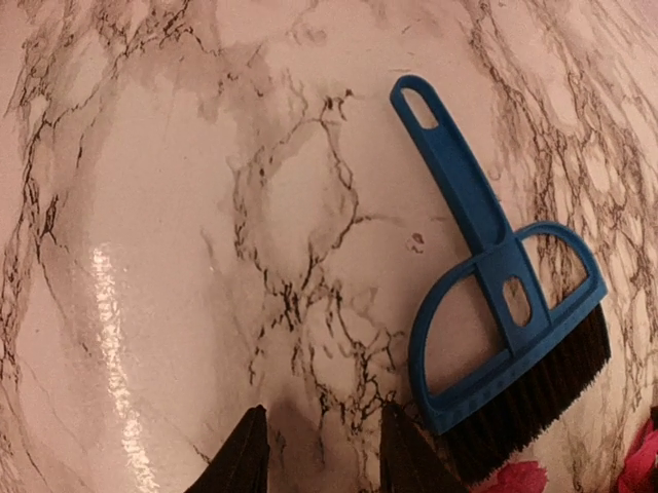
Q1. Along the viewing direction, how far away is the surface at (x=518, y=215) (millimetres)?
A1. About 135 millimetres from the camera.

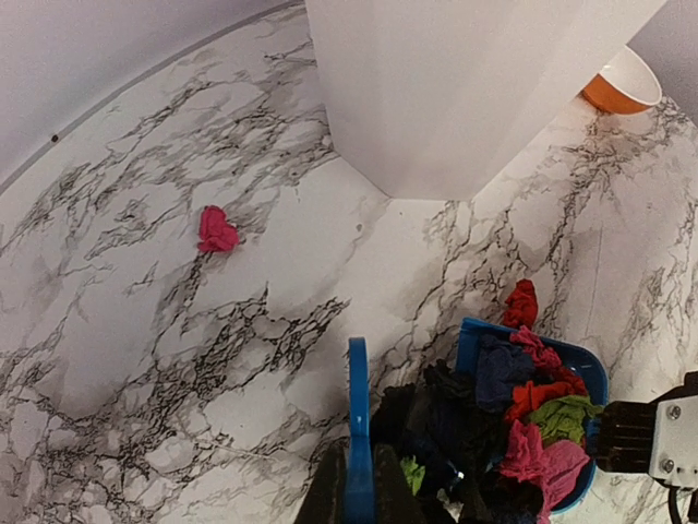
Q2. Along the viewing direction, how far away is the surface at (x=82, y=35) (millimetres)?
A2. About 245 millimetres from the camera.

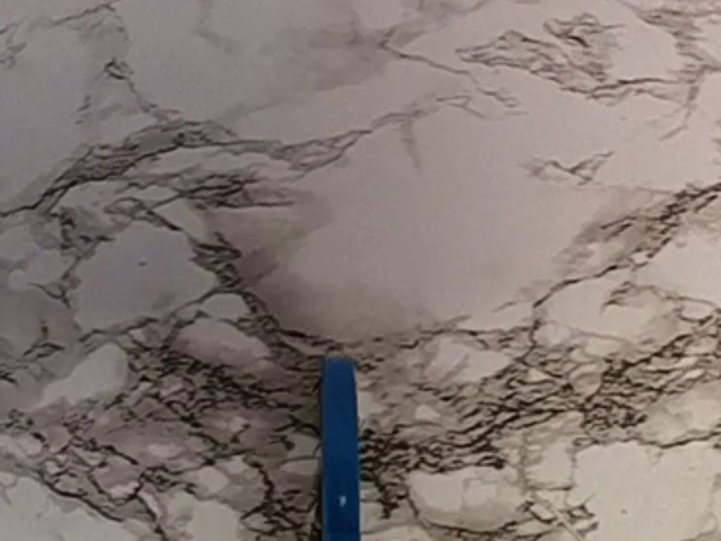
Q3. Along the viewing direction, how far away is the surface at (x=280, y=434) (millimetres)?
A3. About 227 millimetres from the camera.

